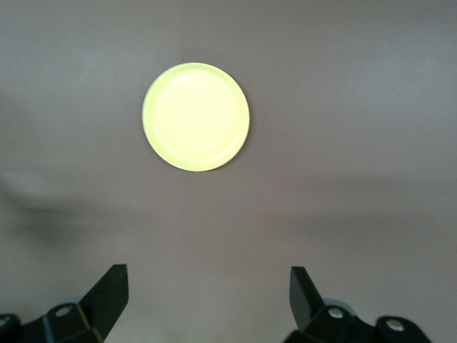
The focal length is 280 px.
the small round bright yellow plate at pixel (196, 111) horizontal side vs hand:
Left
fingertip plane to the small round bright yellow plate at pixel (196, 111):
34.3cm
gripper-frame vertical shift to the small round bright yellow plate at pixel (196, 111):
13.0cm up
